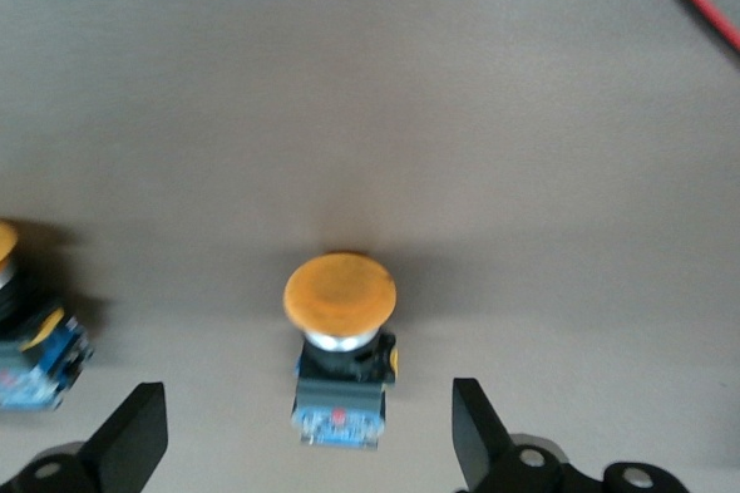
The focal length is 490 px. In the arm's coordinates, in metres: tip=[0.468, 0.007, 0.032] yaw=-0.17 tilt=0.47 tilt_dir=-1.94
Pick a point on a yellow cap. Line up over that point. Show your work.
Yellow cap: pixel (340, 295)
Spot straight below the gripper: (317, 362)
Gap right in the image ≈ 0.008 m
Gap up in the image ≈ 0.028 m
Image right, in the arm's axes = (cos(yaw), sin(yaw)) = (cos(-0.17), sin(-0.17)) = (0.986, -0.169)
Image up, in the arm's axes = (-sin(yaw), cos(yaw)) = (0.169, 0.986)
Move = gap right × image right + gap up × image up = 0.008 × (0.986, -0.169) + 0.028 × (0.169, 0.986) = (0.013, 0.026) m
New position = tip + move = (0.468, 0.007) + (0.013, 0.026) = (0.481, 0.033) m
Distance to move = √(0.013² + 0.026²) = 0.029 m
Lined up to begin with (within 0.02 m)? 0.029 ≥ 0.02, so no
